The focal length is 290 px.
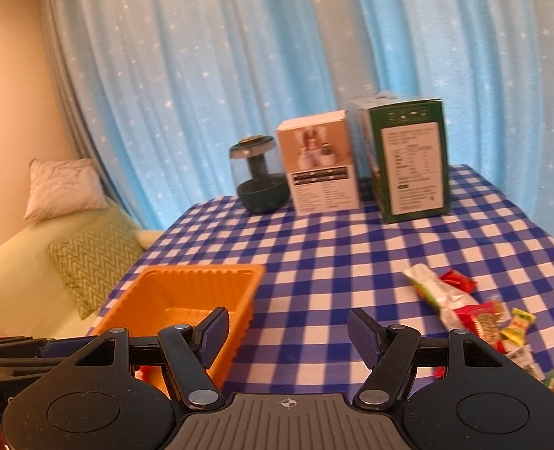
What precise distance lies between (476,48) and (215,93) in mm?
797

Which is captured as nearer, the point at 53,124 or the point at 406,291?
the point at 406,291

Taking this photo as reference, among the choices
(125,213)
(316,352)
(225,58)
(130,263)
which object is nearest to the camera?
(316,352)

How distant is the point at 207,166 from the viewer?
108.0cm

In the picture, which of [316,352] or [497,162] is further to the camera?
[497,162]

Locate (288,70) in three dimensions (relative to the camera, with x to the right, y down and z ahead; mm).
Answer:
(29, -452, 763)

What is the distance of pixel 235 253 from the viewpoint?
1.735 ft

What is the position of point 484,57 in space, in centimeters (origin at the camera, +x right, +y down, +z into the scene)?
(52.7, -44.8, 51.5)

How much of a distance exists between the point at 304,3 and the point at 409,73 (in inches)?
14.11

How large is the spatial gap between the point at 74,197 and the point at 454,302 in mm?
1456

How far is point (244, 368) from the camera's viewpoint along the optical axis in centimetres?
30.1

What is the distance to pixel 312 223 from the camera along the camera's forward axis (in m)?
0.549

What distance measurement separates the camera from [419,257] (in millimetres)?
377

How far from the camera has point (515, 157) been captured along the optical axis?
1.887ft

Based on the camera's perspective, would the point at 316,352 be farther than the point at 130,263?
No

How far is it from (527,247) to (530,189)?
460 millimetres

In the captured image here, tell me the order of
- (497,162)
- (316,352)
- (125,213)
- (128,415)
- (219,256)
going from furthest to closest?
(125,213) > (497,162) > (219,256) > (316,352) > (128,415)

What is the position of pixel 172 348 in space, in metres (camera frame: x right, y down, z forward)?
(-0.031, 0.036, 0.077)

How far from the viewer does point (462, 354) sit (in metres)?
0.064

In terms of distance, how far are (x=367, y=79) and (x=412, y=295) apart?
1.725 feet

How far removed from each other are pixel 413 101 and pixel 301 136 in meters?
0.218

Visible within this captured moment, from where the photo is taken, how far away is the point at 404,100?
39.9 cm

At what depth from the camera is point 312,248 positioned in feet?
1.556
